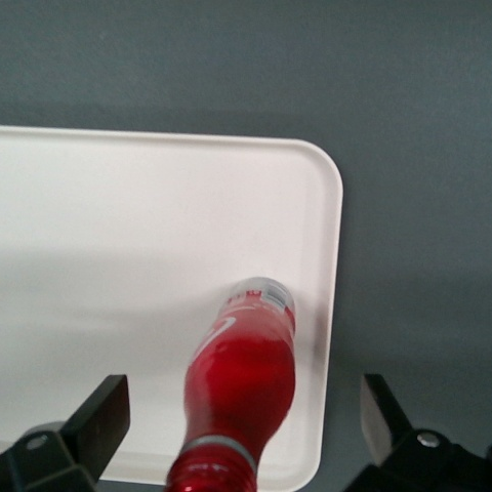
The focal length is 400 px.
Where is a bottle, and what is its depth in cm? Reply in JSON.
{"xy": [239, 383], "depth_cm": 15.4}
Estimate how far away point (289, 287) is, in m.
0.290
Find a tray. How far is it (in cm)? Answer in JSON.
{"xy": [91, 250], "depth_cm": 29.2}
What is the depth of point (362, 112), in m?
0.270
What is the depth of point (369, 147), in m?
0.274
